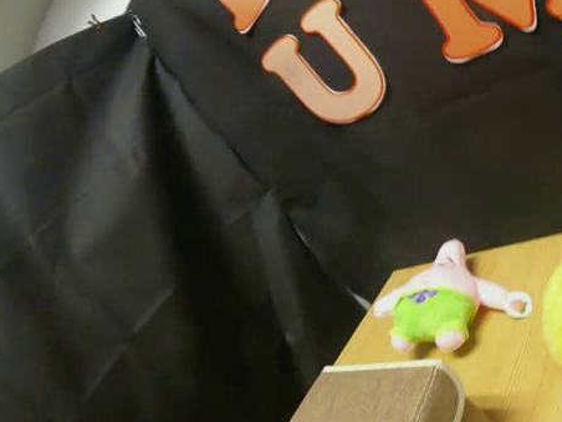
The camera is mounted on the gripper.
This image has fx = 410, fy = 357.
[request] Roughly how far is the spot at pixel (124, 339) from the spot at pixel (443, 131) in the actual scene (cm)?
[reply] 94.8 cm
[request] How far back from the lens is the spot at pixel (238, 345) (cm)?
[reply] 112.5 cm
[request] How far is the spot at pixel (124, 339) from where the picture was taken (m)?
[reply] 0.974 m
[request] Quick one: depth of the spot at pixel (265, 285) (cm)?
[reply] 125.0 cm
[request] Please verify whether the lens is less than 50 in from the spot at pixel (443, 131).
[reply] Yes
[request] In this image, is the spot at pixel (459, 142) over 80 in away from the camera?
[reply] No
